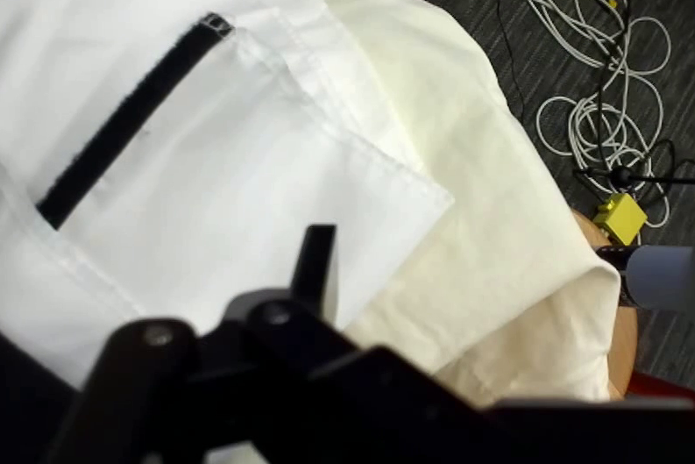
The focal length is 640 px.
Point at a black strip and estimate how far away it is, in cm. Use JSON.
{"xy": [77, 180], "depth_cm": 21.8}
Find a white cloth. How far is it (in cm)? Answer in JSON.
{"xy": [7, 28], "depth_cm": 25.6}
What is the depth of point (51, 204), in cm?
21.8
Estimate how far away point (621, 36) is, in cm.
168.1
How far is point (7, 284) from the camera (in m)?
0.213
